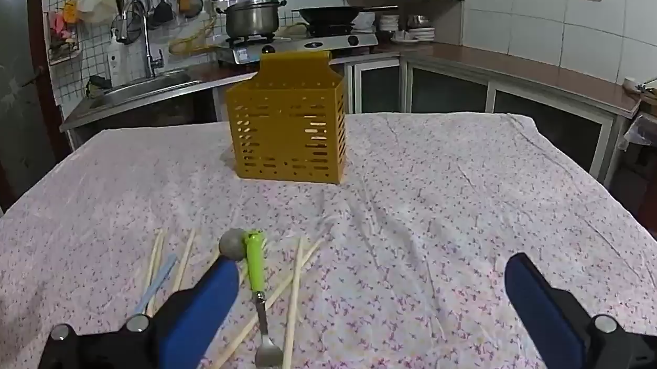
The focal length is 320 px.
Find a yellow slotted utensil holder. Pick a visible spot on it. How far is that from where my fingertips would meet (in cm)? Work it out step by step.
Where the fingertips would meet: at (373, 251), depth ≈ 12.9 cm
Yellow slotted utensil holder: at (288, 137), depth ≈ 41.4 cm
Ahead = object depth − fingertip depth = 41.4 − 12.9 = 28.5 cm
Right of the fingertips ≈ -10.9 cm
Down from the fingertips ≈ -6.9 cm
Total distance = √(ahead² + right² + down²) = √(28.5² + (-10.9)² + (-6.9)²) = 31.3 cm
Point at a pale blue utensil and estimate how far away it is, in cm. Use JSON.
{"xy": [158, 281], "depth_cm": 25.7}
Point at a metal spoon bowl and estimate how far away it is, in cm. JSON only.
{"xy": [232, 243], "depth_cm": 30.2}
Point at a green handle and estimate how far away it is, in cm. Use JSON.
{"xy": [256, 265], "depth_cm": 27.6}
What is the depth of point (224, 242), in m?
0.30
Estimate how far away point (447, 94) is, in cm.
144.5
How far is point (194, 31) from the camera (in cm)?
136.2
